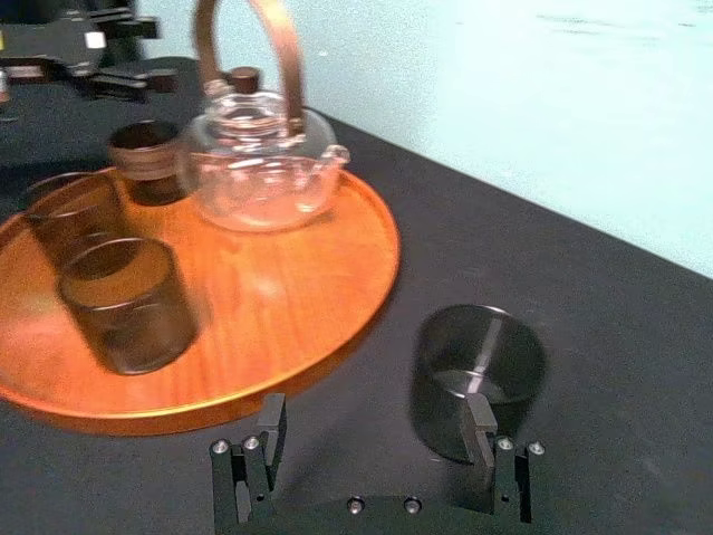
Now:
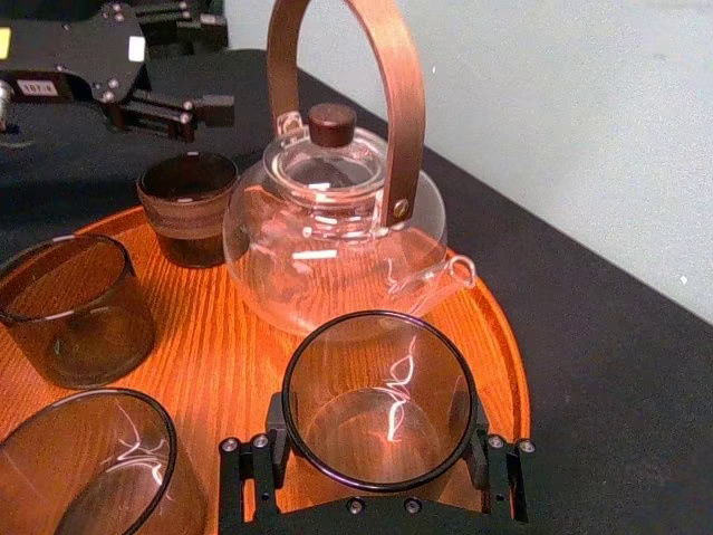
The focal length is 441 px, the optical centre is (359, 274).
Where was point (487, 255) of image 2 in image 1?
[376, 176]
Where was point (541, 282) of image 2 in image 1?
[412, 187]
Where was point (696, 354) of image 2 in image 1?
[511, 214]
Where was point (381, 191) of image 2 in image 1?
[282, 117]
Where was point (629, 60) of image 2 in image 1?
[444, 28]
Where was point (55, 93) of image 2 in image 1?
[40, 74]
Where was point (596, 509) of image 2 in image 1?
[441, 291]
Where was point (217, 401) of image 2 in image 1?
[191, 273]
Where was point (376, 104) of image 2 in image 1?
hidden
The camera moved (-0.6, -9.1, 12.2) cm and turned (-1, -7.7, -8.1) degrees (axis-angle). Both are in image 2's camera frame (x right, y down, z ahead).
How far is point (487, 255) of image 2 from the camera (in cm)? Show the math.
In image 1: (376, 176)
Lens distortion: small
With the camera's turn undone = (376, 176) rotated by (1, 7.7, 8.1) degrees = (451, 174)
Disparity in y = 174 - 255 = -81 px
Pixels from centre = 174 - 274 = -100 px
Depth = (focal length * move down - pixels from centre * move ahead) / disparity = (441 * (-9.1) - (-100) * 12.2) / (-81) = (-4013.1 - (-1220)) / (-81) = -2793.1 / (-81) = 34.5 cm
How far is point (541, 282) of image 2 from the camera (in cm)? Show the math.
In image 1: (412, 187)
Lens distortion: small
With the camera's turn undone = (412, 187) rotated by (1, 7.7, 8.1) degrees = (486, 189)
Disparity in y = 189 - 282 = -93 px
Pixels from centre = 189 - 274 = -85 px
Depth = (focal length * move down - pixels from centre * move ahead) / disparity = (441 * (-9.1) - (-85) * 12.2) / (-93) = (-4013.1 - (-1037)) / (-93) = -2976.1 / (-93) = 32.0 cm
